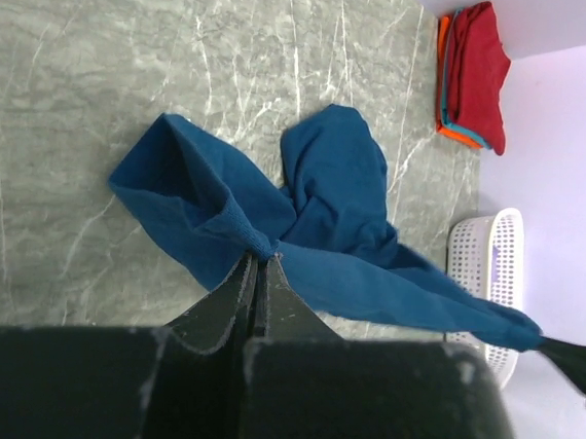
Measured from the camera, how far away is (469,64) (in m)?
0.694

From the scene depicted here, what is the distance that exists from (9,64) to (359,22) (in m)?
0.428

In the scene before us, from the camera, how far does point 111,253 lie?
30.1 centimetres

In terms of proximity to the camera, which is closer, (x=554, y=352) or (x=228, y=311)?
(x=228, y=311)

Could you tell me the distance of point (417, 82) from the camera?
67.0cm

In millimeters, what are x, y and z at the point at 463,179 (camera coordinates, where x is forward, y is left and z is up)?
(846, -354, 84)

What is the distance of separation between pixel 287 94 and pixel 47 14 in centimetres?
23.8

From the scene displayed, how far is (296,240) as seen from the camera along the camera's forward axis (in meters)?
0.422

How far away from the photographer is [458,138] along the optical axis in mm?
780

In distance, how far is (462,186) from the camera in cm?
84.2

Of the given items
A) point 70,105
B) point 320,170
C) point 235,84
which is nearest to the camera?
point 70,105

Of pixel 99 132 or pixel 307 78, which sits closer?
pixel 99 132

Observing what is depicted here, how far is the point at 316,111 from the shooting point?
1.559 feet

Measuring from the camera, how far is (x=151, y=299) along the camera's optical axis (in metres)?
0.328

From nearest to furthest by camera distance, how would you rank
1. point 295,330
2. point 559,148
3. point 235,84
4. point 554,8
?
point 295,330
point 235,84
point 554,8
point 559,148

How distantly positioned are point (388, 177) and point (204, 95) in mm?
342

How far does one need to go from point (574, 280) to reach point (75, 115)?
948 millimetres

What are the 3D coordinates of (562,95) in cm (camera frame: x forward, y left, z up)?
(84.8, -56.4, 26.0)

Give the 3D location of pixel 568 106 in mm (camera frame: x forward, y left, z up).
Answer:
(844, -571, 235)

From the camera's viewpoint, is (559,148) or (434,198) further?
(559,148)

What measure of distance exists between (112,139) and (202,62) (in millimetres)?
112

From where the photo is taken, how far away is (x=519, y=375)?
2.998 feet

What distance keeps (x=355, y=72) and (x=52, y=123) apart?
0.385m
